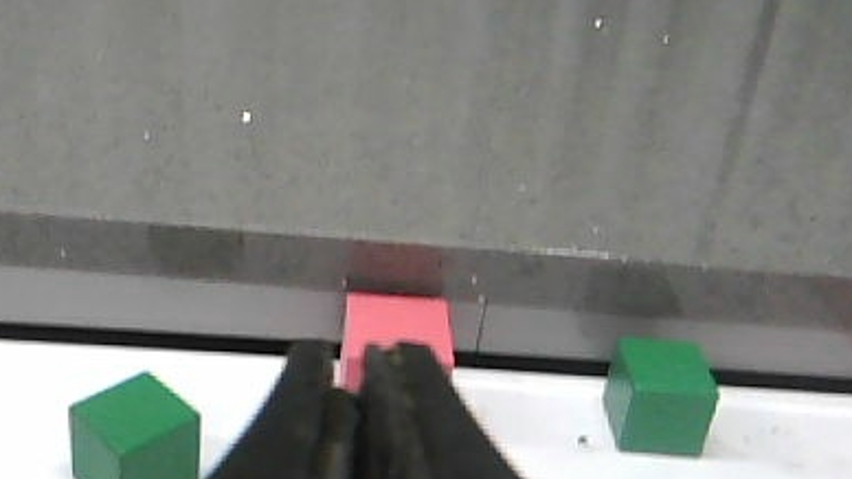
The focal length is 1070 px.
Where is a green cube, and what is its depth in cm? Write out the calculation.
Location: (135, 433)
Endpoints: (75, 477), (194, 411)
Span in the image = sqrt((194 - 75)**2 + (477 - 411)**2) = 136 px
Real span ~ 7.3 cm
Distance = focal length * real span / span in the image = 1070 * 7.3 / 136 = 57.4 cm
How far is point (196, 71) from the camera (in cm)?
82.3
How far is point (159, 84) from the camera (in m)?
0.80
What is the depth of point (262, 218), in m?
0.64
